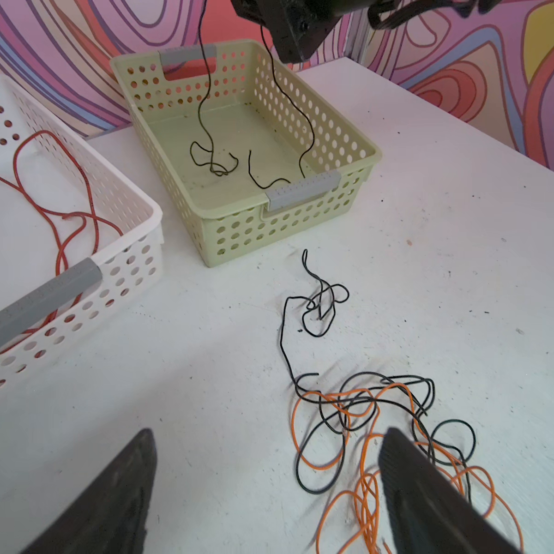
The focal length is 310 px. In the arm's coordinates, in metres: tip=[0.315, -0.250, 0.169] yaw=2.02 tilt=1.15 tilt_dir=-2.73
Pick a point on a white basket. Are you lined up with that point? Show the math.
White basket: pixel (129, 268)
Where the gripper would land if lowered straight down: (245, 501)
Offset right in the picture ≈ -0.105 m
Offset up in the picture ≈ 0.147 m
Picture right, in the arm's axes = (cos(yaw), sin(yaw)) = (cos(2.02), sin(2.02)) = (-0.434, 0.901)
Picture up, in the arm's axes = (-sin(yaw), cos(yaw)) = (-0.901, -0.434)
Move = offset right × picture right + offset up × picture up = -0.105 × (-0.434, 0.901) + 0.147 × (-0.901, -0.434) = (-0.087, -0.158) m
Goal = tip + move = (0.315, -0.250) + (-0.087, -0.158) = (0.228, -0.408) m
Distance to move = √((-0.087)² + (-0.158)²) = 0.180 m
Lined up (within 0.02 m)? 0.180 ≥ 0.02, so no
